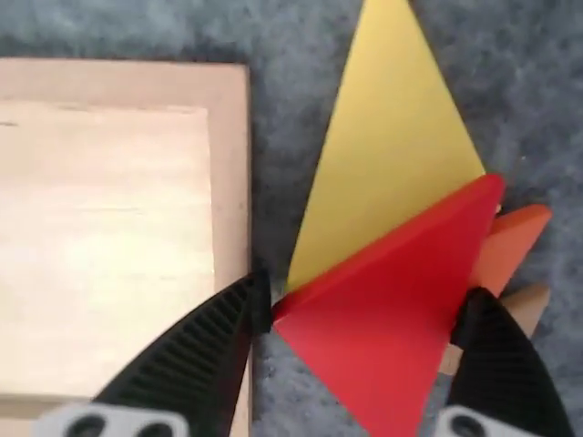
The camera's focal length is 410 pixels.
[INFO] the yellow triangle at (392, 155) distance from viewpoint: 4.0 inches
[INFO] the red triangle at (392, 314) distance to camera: 4.2 inches
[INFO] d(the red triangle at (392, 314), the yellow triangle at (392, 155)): 1.6 inches
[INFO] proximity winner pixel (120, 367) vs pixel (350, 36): Pixel (350, 36)
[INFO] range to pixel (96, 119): 4.2 inches
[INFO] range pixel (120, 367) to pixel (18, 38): 3.9 inches
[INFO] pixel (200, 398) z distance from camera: 3.2 inches
